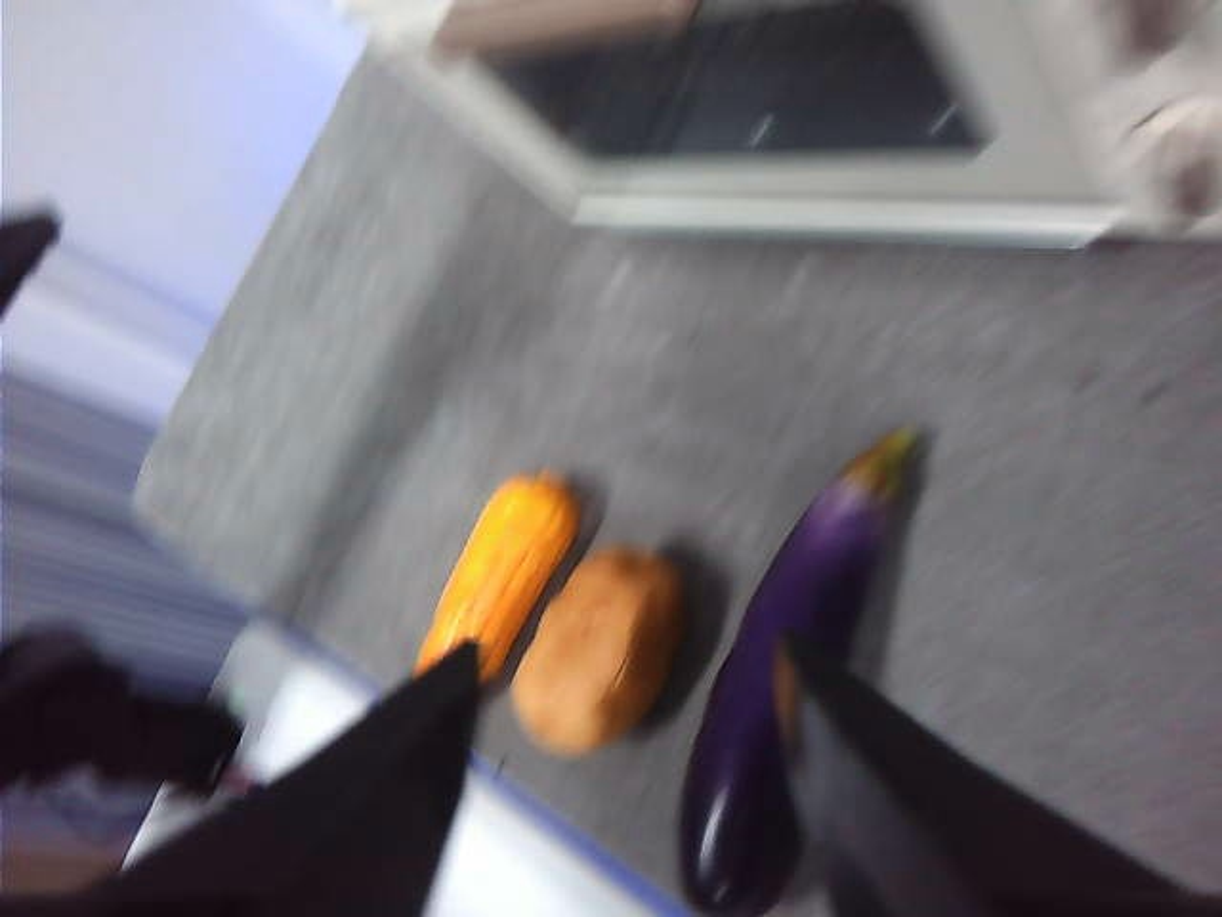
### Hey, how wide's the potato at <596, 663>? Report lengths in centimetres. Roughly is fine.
6cm

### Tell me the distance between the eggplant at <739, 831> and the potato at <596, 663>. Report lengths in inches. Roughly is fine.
3in

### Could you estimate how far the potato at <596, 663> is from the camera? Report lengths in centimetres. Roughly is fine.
35cm

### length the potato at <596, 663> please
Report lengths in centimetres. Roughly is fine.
9cm

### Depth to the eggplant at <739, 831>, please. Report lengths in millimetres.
298mm

